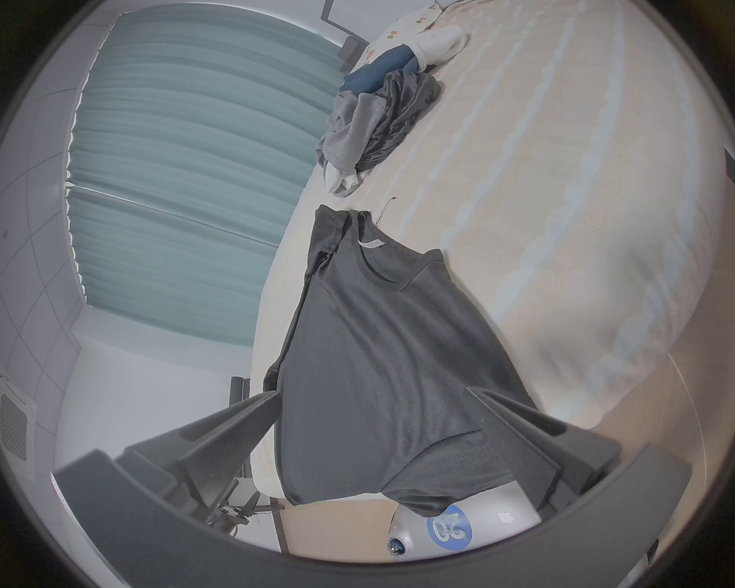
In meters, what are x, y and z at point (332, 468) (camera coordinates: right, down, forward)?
(-0.048, 0.244, 0.220)

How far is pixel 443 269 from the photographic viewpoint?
6.20 inches

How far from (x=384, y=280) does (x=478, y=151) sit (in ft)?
0.555

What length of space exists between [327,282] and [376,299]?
15.3 centimetres

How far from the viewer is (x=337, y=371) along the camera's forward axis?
26.3 centimetres

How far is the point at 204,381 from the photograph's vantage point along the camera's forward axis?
194.7cm

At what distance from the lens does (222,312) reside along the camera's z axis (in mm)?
1992

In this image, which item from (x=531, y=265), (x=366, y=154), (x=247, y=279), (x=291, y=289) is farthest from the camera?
(x=247, y=279)

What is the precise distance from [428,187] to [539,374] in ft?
0.677

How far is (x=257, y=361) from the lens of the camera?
0.934 metres

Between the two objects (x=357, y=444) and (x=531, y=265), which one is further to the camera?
(x=357, y=444)

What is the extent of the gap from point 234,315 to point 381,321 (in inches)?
96.44

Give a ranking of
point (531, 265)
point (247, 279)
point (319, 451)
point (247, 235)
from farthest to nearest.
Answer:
point (247, 279), point (247, 235), point (319, 451), point (531, 265)

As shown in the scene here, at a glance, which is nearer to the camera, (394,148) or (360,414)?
(360,414)

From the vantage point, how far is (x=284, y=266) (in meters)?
0.855

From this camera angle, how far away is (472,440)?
0.101m

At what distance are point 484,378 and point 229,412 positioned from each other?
0.447 feet

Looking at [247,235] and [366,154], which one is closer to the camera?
[366,154]

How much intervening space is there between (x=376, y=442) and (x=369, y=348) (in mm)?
100

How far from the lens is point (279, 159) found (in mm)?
1233

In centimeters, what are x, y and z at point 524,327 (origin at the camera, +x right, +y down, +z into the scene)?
(9.4, 2.0, 9.8)

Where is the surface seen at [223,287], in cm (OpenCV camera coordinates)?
(-150.1, -6.8, 179.4)

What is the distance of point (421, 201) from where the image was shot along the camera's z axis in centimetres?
20.8
